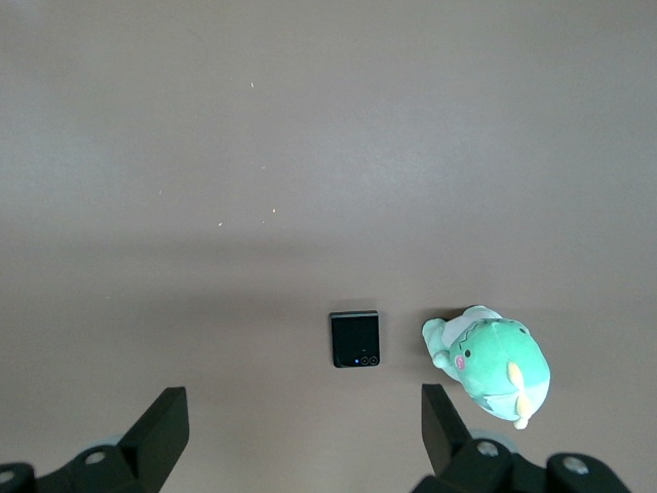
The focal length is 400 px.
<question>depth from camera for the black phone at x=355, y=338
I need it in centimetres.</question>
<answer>59.0</answer>
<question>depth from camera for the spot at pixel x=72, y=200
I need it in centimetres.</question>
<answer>57.8</answer>
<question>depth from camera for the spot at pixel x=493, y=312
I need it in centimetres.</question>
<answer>54.8</answer>
